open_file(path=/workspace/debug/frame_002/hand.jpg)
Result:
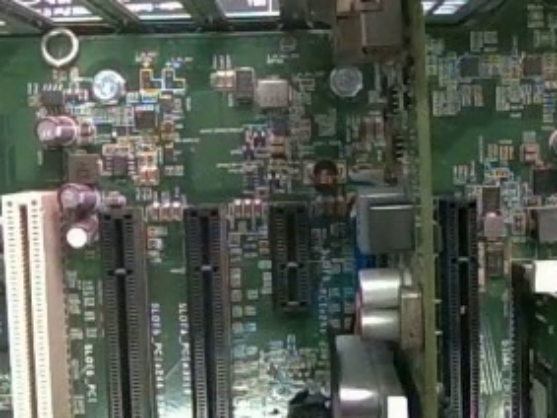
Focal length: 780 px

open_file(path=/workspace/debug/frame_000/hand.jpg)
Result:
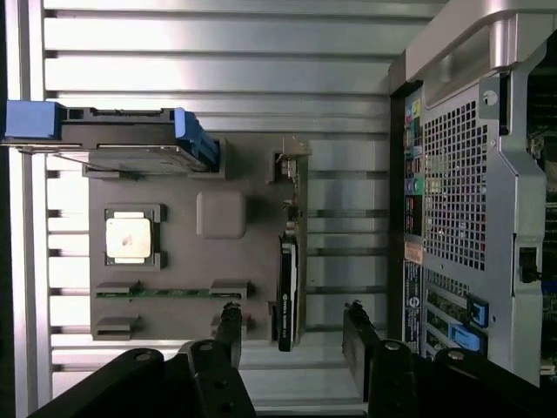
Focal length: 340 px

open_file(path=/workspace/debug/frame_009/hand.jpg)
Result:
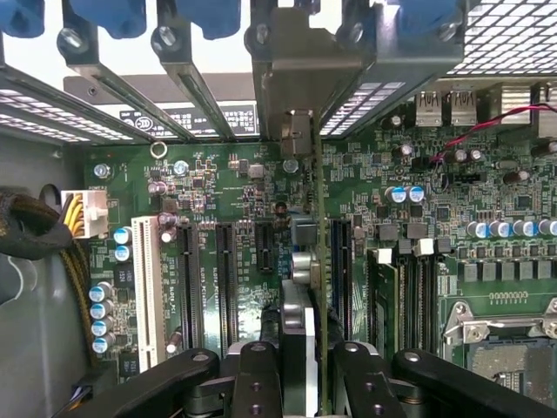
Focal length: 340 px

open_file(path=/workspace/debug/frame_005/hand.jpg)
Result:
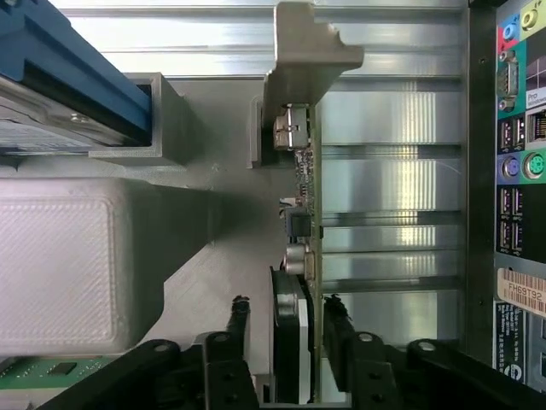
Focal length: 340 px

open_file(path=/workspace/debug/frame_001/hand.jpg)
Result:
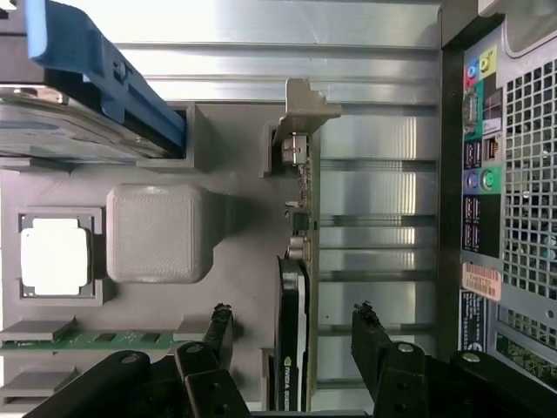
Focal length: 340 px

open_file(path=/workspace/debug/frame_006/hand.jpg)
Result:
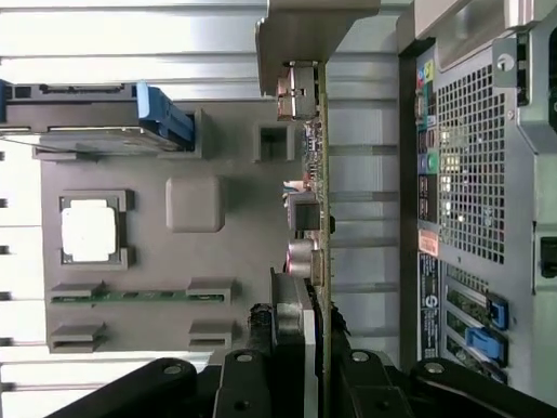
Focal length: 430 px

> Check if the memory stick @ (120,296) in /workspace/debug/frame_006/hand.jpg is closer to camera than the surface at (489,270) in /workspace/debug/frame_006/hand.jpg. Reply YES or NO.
NO
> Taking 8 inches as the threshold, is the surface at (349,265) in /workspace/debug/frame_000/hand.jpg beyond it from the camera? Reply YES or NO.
YES
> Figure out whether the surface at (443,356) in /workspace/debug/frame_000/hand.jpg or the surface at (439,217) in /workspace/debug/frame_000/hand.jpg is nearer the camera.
The surface at (443,356) in /workspace/debug/frame_000/hand.jpg
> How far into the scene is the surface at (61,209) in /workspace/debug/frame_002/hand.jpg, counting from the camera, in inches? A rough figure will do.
7 inches
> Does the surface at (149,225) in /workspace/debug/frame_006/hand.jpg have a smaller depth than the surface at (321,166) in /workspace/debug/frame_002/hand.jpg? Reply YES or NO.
NO
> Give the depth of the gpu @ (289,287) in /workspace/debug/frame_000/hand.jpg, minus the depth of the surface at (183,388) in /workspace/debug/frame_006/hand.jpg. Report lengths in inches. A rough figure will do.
7 inches
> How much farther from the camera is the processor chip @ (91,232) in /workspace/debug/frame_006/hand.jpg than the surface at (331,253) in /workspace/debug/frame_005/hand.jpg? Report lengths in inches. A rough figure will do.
5 inches
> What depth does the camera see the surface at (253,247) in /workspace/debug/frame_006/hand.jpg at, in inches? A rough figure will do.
14 inches
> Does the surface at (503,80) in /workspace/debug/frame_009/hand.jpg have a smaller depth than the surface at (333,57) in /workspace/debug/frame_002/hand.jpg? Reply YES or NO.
YES
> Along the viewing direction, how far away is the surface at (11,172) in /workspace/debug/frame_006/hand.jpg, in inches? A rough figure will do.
14 inches
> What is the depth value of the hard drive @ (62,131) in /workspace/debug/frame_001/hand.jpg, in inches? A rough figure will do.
5 inches
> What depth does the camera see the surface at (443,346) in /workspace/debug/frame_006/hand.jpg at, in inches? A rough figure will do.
14 inches
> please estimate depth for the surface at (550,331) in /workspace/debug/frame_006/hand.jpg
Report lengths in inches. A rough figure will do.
8 inches
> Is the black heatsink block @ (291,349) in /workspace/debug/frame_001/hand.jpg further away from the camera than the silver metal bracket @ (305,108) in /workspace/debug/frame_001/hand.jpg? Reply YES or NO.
YES
